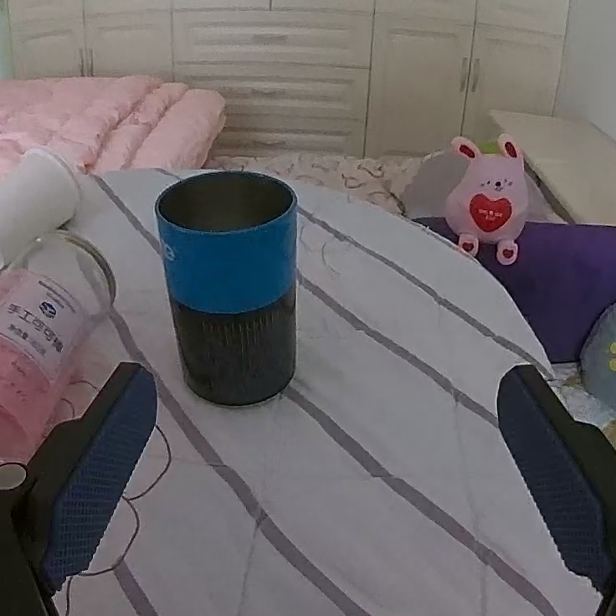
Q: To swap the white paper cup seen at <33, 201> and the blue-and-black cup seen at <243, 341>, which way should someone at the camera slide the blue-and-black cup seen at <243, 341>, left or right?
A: left
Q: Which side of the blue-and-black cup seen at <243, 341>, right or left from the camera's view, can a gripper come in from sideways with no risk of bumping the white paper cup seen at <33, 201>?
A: right
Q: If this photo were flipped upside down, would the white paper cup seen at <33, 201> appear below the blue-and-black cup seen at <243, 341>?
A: yes
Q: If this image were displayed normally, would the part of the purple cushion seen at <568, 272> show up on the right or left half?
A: right
